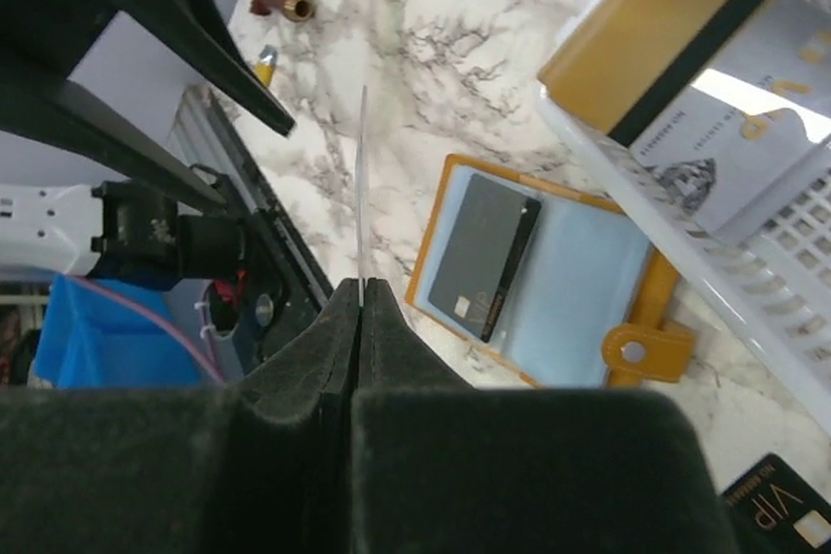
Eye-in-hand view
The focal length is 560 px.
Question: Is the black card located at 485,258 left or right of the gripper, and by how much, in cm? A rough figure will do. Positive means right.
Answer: +6

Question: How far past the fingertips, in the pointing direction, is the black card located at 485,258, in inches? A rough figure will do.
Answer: 4

